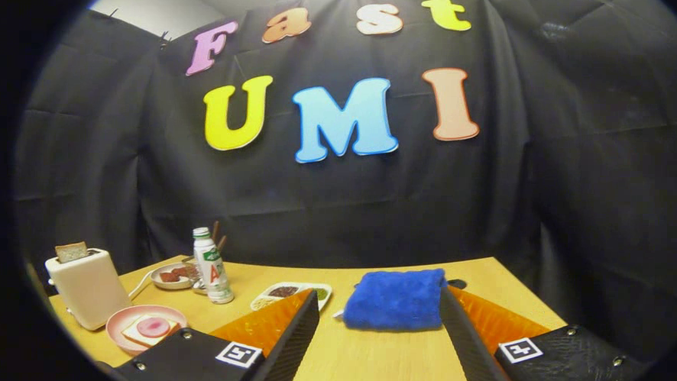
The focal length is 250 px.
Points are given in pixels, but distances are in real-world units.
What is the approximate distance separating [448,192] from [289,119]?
19.11 inches

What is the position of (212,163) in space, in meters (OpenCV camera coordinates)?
(-0.413, -0.100, 0.734)

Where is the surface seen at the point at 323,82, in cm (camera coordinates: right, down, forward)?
(-5.2, -34.7, 64.9)

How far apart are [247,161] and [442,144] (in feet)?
1.791

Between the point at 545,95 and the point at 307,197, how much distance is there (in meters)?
0.709

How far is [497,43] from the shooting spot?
0.447m

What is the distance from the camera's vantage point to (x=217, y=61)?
0.735 metres

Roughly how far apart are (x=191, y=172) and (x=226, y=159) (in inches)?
6.58

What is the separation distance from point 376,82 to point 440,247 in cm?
53.4

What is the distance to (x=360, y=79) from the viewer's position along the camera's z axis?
2.046 feet

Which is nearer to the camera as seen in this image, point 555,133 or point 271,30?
point 555,133

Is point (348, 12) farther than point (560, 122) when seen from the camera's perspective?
Yes

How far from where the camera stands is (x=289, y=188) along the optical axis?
675 millimetres

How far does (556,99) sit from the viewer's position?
409 mm

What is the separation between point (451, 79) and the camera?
0.557 metres

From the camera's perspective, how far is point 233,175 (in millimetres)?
716

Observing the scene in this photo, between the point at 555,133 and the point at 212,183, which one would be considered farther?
the point at 212,183

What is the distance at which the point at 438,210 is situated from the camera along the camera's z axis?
587 millimetres

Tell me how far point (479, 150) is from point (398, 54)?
38.0 cm

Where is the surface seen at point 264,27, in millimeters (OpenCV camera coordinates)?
(-302, -671, 697)

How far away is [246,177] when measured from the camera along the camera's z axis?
70.6 cm
